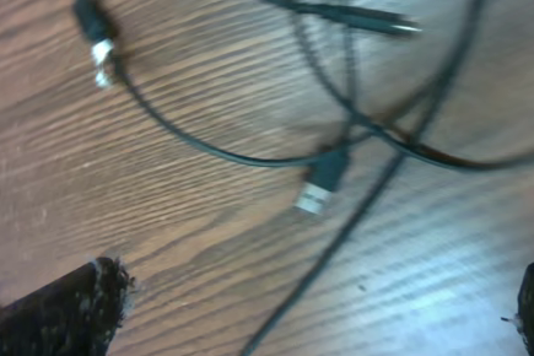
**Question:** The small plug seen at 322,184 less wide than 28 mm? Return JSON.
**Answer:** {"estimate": true}

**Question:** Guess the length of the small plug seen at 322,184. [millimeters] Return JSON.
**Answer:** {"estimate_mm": 31}

